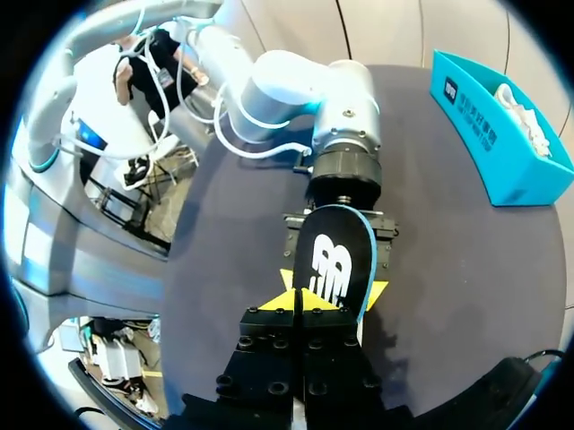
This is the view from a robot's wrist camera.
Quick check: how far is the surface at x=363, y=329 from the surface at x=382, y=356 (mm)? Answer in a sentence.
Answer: The real-world distance between the surface at x=363, y=329 and the surface at x=382, y=356 is approximately 50 millimeters.
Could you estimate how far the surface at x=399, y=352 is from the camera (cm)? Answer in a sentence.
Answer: In this image, the depth of the surface at x=399, y=352 is roughly 17.2 centimeters.
